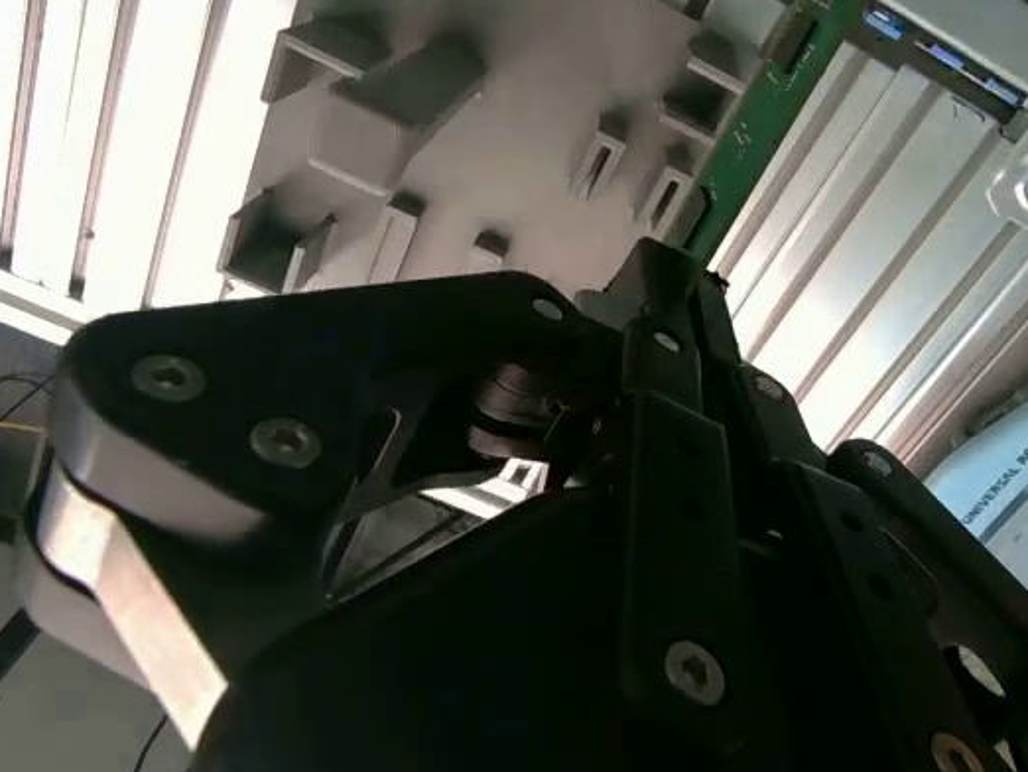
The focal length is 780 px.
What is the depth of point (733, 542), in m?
0.08
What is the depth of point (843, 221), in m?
0.40
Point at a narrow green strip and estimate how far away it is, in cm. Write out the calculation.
Pixel: (830, 6)
Opposite edges: (741, 100), (790, 129)
Size in pixels = √((790 - 741)² + (129 - 100)²) = 57 px
Actual size ≈ 1.3 cm
Depth = focal length × actual size / size in pixels = 780 × 1.3 / 57 = 17.8 cm
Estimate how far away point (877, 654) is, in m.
0.07
